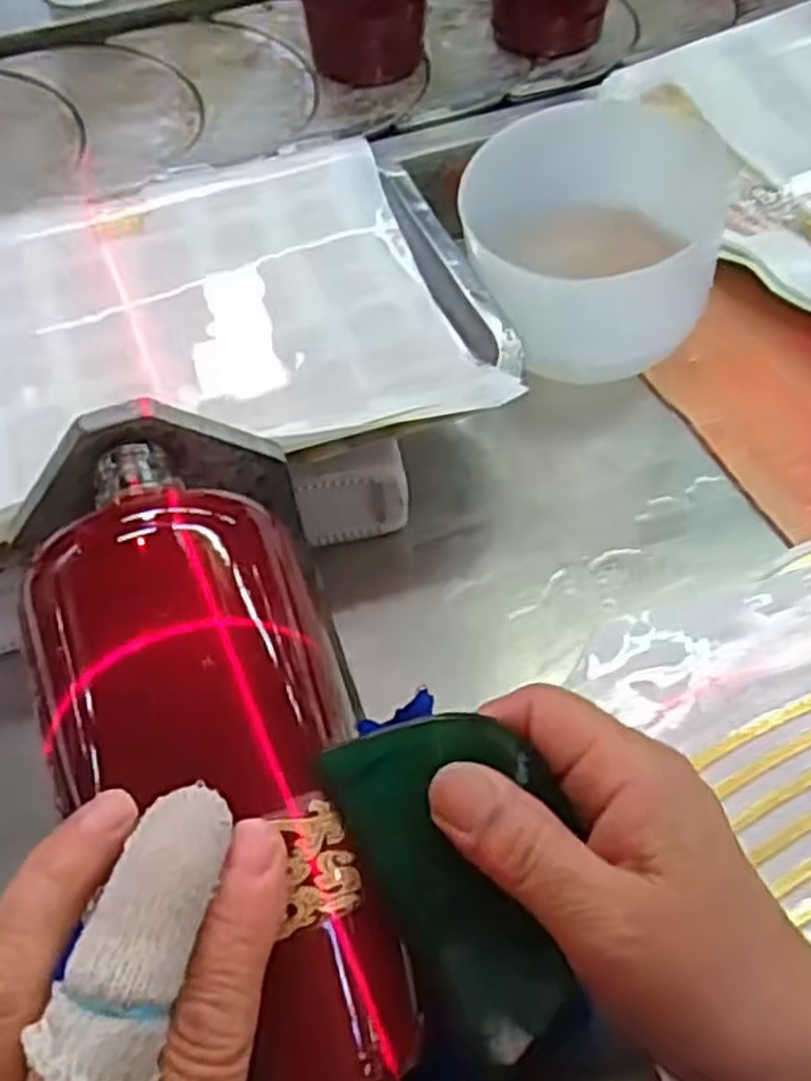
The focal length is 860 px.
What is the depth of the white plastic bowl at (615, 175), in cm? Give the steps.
Edge pixels: (596, 99), (596, 384)
Real span ≈ 14.3 cm
Apparent span = 384 − 99 = 285 px
Distance from the camera = focal length × real span / apparent span = 860 × 14.3 / 285 = 43.2 cm
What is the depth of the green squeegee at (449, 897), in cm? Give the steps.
Edge pixels: (358, 736), (515, 1065)
Real span ≈ 9.9 cm
Apparent span = √((515 − 358)² + (1065 − 736)²) = 365 px
Distance from the camera = focal length × real span / apparent span = 860 × 9.9 / 365 = 23.3 cm
